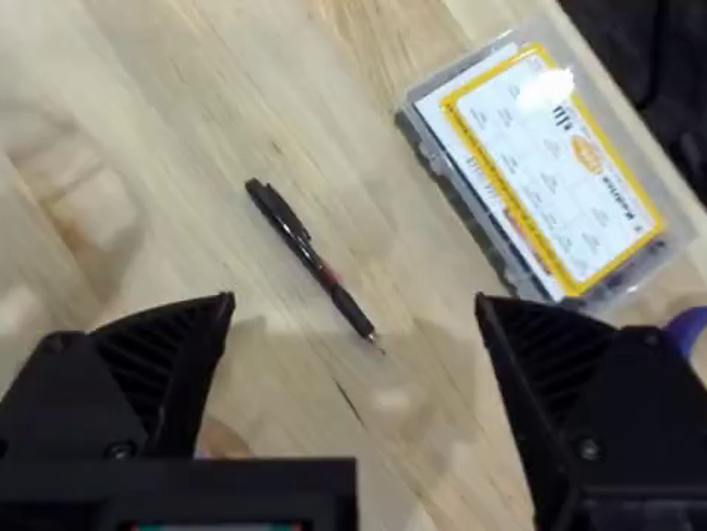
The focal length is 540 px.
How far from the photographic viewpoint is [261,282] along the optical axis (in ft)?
1.158

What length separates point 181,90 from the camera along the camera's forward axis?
362 mm

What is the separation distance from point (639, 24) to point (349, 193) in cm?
151.1

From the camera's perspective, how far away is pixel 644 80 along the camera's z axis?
146.9cm

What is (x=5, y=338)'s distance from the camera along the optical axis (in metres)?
0.319

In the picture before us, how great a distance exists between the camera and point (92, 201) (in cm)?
34.0

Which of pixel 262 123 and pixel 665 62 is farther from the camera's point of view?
pixel 665 62

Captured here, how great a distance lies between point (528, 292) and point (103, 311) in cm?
27.2

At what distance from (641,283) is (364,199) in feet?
0.647

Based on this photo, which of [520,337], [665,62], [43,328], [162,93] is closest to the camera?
[520,337]

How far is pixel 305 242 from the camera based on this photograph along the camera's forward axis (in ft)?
1.164

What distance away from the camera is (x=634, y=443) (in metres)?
0.112

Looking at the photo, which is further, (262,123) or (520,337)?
(262,123)

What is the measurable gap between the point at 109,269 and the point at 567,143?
1.027 ft

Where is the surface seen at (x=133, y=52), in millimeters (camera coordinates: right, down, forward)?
(-148, -144, 360)

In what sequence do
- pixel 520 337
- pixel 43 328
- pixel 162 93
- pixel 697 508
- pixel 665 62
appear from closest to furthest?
pixel 697 508 → pixel 520 337 → pixel 43 328 → pixel 162 93 → pixel 665 62

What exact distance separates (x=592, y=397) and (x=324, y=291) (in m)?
0.247

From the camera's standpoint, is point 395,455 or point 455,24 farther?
point 455,24

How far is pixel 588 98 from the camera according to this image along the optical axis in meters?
0.379

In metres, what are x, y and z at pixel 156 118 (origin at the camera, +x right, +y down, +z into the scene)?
(-0.131, -0.098, 0.356)

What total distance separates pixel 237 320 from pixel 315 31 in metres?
0.214

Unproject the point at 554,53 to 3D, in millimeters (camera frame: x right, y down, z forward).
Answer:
(142, -150, 380)

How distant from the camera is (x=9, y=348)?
0.319m
